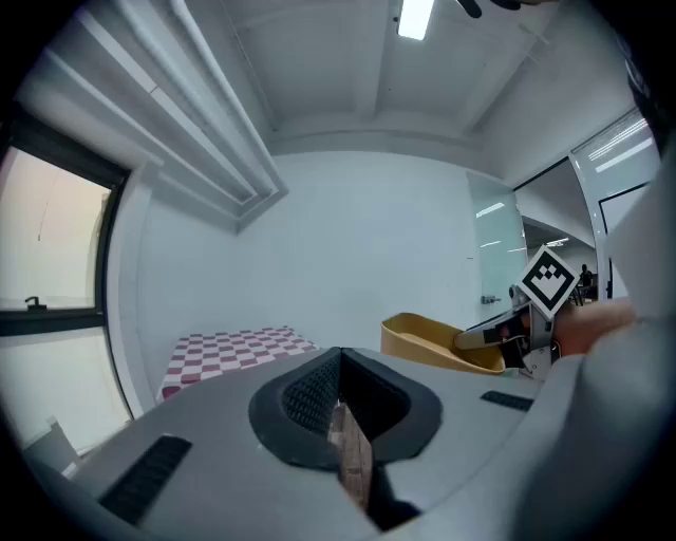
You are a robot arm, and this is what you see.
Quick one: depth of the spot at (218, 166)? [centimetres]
94.8 cm
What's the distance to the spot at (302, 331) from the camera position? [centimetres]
130.8 cm
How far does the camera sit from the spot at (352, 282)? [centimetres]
132.6 cm
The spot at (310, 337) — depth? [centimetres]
129.9 cm
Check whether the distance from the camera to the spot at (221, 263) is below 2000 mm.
yes
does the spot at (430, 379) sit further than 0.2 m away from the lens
no
